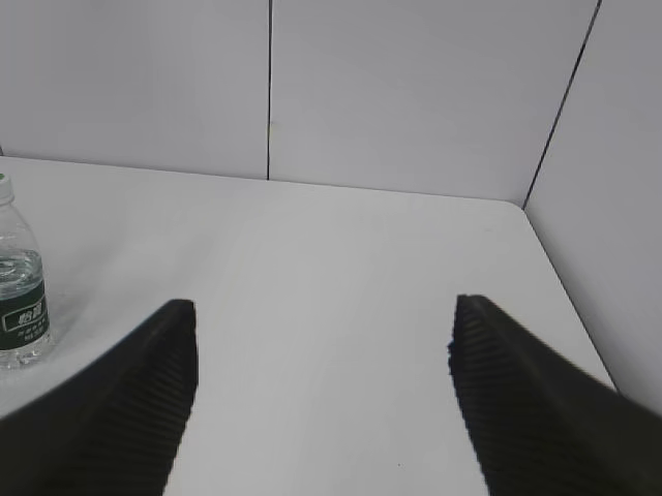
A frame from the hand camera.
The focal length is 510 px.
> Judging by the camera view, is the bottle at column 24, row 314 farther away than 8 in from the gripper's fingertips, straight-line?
Yes
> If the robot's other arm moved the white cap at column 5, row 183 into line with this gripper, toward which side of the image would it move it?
Right
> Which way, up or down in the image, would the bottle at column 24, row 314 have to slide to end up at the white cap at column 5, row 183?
Up
